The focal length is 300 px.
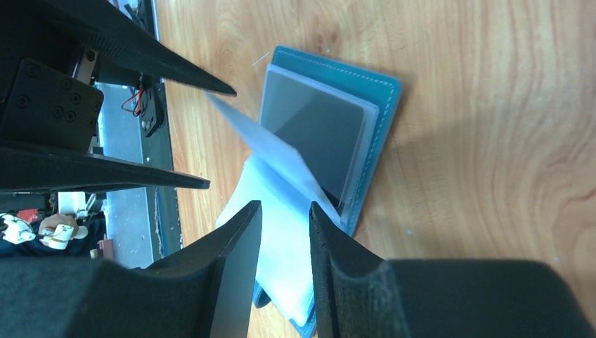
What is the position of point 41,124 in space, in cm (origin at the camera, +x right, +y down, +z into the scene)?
(-12.2, -2.0, 14.5)

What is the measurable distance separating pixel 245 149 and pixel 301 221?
0.09 meters

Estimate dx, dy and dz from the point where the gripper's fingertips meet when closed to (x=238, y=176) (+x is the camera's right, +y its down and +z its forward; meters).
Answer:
(-0.041, -0.012, 0.101)

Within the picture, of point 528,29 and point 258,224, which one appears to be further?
point 258,224

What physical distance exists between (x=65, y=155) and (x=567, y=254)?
0.19 meters

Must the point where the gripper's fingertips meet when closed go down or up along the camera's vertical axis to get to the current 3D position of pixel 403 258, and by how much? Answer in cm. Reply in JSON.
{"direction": "down", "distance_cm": 2.2}

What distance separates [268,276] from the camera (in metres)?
0.19

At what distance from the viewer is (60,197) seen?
0.93 meters

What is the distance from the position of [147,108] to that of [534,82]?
0.43 m

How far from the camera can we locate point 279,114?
0.617 feet

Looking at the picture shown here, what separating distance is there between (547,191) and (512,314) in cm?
9.0

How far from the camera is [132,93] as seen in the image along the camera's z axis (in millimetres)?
509

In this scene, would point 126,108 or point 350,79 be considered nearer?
point 350,79

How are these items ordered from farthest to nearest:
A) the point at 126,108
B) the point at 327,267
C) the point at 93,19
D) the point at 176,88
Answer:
1. the point at 126,108
2. the point at 176,88
3. the point at 93,19
4. the point at 327,267

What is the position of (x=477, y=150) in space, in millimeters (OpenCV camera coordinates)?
(68, -6, 112)

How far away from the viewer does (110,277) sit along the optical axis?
3.6 cm

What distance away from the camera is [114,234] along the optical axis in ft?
2.24

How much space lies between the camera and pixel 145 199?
472 millimetres

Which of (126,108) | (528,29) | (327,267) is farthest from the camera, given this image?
(126,108)

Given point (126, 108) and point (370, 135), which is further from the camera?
point (126, 108)

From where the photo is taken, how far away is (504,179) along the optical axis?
106 millimetres

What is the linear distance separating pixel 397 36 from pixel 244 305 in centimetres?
12.8

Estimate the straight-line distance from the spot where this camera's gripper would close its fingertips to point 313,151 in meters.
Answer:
0.04

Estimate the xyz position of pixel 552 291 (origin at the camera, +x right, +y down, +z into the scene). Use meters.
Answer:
(0.027, 0.013, 0.031)

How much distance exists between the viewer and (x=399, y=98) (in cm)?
12.8

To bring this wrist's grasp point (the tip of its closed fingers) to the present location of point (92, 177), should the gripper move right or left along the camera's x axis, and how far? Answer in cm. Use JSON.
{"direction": "left", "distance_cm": 8.3}

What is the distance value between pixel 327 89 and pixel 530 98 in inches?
3.33
